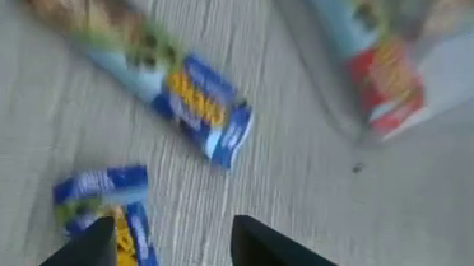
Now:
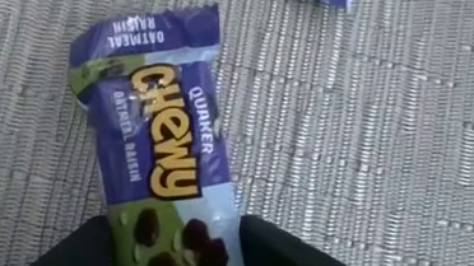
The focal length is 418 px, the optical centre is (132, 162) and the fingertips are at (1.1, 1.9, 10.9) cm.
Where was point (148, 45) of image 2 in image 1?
[105, 190]
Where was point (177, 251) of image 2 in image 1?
out of view
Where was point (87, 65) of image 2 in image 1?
[66, 203]
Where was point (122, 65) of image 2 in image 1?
[88, 203]
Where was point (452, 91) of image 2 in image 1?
[294, 219]
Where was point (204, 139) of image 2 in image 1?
[142, 250]
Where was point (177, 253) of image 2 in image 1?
out of view
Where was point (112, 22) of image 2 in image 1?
[82, 176]
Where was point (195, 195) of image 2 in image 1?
out of view
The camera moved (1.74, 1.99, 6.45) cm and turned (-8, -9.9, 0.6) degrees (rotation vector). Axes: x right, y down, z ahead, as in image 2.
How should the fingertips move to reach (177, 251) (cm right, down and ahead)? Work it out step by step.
In image 1: out of view, so can't triangulate
Depth ≈ 9.0 cm
Right of the camera = (x − centre x) × depth / focal length = (177 − 132) × 9.0 / 418 = 1.0 cm
Down from the camera = (y − centre y) × depth / focal length = (251 − 162) × 9.0 / 418 = 1.9 cm
From the fingertips = (right, down, depth) − fingertips = (1.0, 1.9, 9.0) − (1.1, 1.9, 10.9) = (-0.1, 0.0, -1.9) cm
Between the fingers? yes
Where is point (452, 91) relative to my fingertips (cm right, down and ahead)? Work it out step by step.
In image 1: (294, 219)
Lens distortion: small
Without the rotation = (294, 219) rotated by (8, 9.9, -0.6) degrees = (382, 160)
Shift in x = 382 − 452 = -70 px
Pixels from centre = 382 − 132 = 250 px
Depth = (focal length × move right − pixels from centre × move ahead) / shift = (418 × 1.74 − 250 × 6.45) / (-70) = (727.32 − 1612.5) / (-70) = -885.18 / (-70) = 12.6 cm
Right of the camera ≈ 9.8 cm
Down from the camera ≈ -2.2 cm
From the fingertips = (right, down, depth) − fingertips = (9.8, -2.2, 12.6) − (1.1, 1.9, 10.9) = (8.7, -4.1, 1.7) cm
Between the fingers? no
